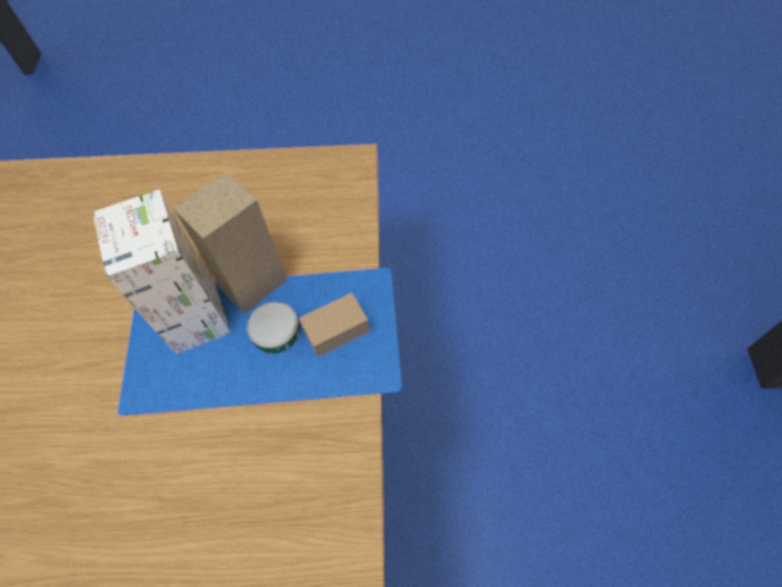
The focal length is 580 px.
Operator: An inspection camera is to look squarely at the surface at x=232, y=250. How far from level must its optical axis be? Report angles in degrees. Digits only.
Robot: 0
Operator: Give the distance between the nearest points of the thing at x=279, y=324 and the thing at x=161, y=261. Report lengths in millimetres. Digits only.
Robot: 36
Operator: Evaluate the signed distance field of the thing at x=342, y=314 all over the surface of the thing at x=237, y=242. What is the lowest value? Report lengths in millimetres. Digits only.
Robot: 97
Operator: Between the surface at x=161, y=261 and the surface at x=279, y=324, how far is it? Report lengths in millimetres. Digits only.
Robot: 242
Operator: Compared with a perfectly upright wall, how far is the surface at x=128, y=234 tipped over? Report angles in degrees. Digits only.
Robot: 90
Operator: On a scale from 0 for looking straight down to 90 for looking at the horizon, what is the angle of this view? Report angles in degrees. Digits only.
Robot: 29
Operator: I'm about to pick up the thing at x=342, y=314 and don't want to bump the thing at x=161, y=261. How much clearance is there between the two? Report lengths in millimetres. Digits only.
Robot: 127
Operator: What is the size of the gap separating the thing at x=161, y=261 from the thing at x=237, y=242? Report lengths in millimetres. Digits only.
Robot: 6
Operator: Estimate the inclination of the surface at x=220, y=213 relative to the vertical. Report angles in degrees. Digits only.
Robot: 90
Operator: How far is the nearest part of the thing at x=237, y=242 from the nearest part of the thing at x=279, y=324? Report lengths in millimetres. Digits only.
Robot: 24
